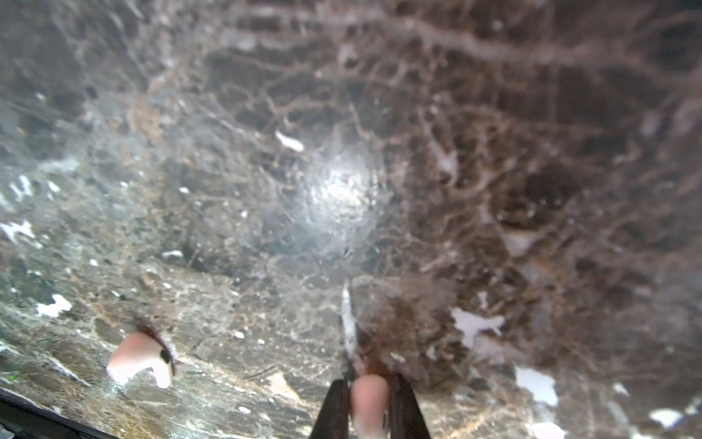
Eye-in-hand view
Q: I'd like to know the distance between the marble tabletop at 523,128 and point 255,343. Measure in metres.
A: Estimated: 0.101 metres.
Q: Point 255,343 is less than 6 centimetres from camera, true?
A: nope
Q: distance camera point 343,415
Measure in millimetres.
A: Its depth is about 76 millimetres.
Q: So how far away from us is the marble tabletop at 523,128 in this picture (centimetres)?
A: I'd estimate 4.9 centimetres.
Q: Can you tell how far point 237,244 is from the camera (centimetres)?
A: Its depth is about 8.5 centimetres.
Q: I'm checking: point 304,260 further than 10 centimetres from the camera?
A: nope
